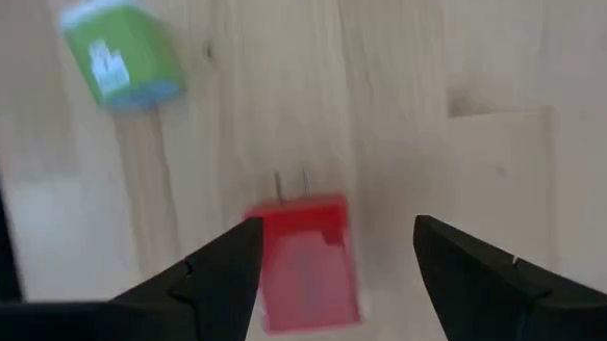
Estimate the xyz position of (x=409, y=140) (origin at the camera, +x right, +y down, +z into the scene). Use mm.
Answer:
(52, -14, 163)

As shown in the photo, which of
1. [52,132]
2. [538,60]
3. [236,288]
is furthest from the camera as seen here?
[52,132]

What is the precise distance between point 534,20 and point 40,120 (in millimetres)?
248

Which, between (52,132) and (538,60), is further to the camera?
(52,132)

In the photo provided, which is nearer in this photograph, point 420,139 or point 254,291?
point 254,291

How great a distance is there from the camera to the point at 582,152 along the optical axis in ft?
0.52

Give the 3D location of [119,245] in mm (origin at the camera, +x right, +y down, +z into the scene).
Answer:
(-98, 40, 181)

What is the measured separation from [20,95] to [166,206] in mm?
94

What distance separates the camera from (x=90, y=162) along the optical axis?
0.18 metres

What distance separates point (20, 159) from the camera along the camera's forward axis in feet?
0.59

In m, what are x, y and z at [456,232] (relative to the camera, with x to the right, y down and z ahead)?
(0.041, 0.017, 0.089)

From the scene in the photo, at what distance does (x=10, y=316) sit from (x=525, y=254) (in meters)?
0.19

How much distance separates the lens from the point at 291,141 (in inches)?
6.60

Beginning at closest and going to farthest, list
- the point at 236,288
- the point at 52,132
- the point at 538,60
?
the point at 236,288, the point at 538,60, the point at 52,132

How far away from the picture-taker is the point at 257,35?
163 millimetres

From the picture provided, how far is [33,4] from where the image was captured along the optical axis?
17.0 centimetres

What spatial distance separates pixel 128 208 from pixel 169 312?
0.477ft

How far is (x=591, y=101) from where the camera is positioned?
0.508ft

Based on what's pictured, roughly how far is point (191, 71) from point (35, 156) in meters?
0.10

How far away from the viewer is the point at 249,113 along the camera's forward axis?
168 millimetres

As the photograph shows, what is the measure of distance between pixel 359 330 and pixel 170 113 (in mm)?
148

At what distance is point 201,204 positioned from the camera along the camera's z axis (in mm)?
175

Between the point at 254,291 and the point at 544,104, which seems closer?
the point at 254,291
